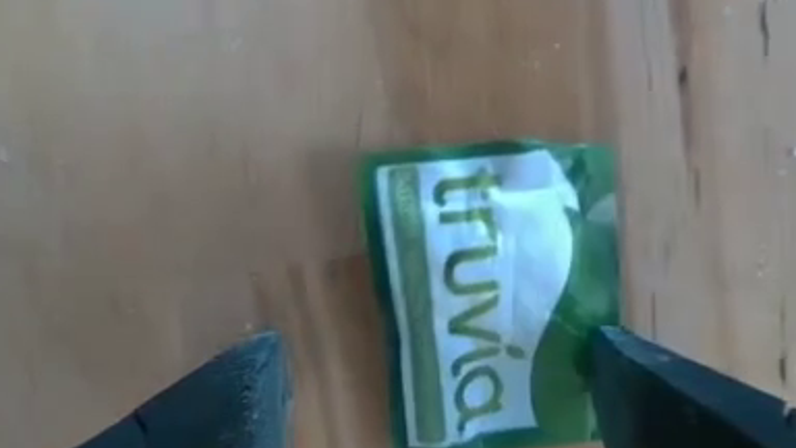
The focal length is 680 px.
- How far laterally do the gripper fingers have to travel to be aligned with the packet? [centimeters]
= 0.5 right
- As seen by the hand camera, should the hand move up or down to line up on the packet?
= up
